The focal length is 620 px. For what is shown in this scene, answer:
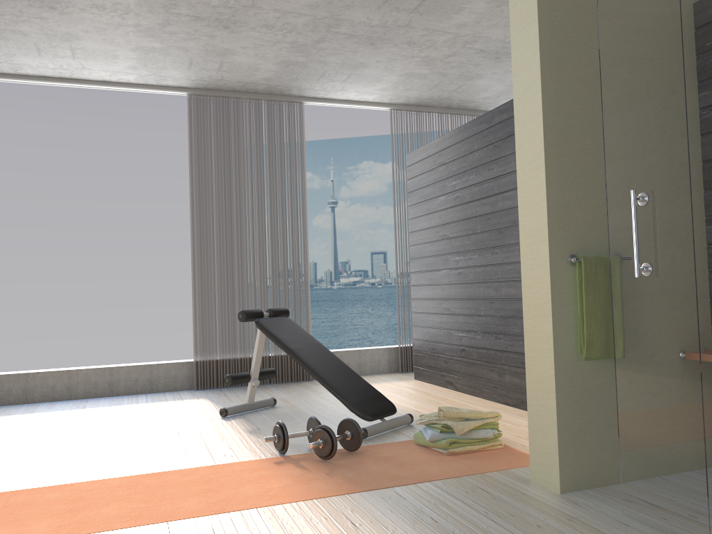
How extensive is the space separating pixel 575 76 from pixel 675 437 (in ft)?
4.96

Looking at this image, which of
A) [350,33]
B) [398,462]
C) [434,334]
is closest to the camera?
[398,462]

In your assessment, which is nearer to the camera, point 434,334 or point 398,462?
point 398,462

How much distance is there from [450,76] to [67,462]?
4.33 m

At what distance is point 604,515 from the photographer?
7.42ft

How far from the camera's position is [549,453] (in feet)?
8.42

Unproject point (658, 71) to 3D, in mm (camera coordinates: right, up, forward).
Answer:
(999, 644, 2035)

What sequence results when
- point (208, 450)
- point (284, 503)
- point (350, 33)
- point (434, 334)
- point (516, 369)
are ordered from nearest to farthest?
point (284, 503)
point (208, 450)
point (516, 369)
point (350, 33)
point (434, 334)

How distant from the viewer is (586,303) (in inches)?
99.2

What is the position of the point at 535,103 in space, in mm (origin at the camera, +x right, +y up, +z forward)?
(760, 692, 2608)

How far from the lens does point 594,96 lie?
2664 millimetres

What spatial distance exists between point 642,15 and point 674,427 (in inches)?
54.4

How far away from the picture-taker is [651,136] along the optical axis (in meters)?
2.07

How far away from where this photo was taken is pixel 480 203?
468 centimetres

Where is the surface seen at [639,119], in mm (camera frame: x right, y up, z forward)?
(973, 507, 2118)

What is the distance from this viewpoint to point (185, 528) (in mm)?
2282

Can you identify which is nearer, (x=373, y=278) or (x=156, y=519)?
(x=156, y=519)

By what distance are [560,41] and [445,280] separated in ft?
9.25

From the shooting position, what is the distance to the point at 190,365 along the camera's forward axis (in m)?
5.66

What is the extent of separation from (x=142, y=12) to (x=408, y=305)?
3.64m

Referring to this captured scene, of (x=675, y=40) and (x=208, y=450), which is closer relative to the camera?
(x=675, y=40)

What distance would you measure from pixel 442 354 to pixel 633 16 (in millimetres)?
3558

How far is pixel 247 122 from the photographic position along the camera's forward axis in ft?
19.4
